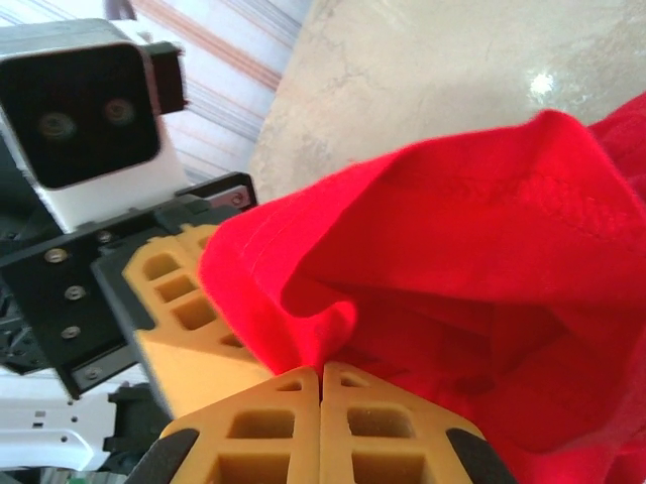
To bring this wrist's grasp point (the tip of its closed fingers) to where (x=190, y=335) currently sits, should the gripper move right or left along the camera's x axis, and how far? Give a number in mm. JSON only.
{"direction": "left", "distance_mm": 35}

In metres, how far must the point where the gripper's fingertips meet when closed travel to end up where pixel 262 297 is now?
0.03

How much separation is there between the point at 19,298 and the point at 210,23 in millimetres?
676

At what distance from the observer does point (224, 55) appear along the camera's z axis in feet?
2.28

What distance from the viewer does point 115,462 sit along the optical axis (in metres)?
0.39

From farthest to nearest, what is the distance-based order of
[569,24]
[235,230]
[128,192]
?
[569,24] > [128,192] > [235,230]

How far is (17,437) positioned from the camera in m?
0.35

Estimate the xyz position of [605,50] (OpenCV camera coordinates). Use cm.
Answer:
(19.9, -13.2, 27.6)

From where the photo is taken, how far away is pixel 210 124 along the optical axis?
0.71 m

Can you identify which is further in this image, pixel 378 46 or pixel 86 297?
pixel 378 46

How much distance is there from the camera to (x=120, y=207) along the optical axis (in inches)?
5.82

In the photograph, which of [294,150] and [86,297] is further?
[294,150]

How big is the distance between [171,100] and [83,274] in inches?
2.64

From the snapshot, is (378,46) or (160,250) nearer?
(160,250)

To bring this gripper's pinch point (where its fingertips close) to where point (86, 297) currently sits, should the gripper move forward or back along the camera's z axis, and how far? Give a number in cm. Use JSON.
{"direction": "forward", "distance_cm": 4.5}

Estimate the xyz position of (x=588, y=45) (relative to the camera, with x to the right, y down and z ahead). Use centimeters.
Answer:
(19.4, -14.0, 28.5)

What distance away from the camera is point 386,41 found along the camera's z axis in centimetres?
48.4

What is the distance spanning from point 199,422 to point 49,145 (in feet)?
0.33

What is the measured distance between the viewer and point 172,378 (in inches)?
4.13

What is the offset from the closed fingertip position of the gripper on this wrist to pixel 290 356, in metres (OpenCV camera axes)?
(-0.008, -0.006, 0.002)

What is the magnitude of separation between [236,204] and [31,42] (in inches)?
3.53

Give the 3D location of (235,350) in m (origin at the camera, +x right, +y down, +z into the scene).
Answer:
(-0.022, 0.028, 0.102)

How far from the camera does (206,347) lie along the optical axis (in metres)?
0.10

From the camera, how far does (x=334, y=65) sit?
568 millimetres

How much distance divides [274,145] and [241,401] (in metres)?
0.60

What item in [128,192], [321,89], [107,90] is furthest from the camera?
[321,89]
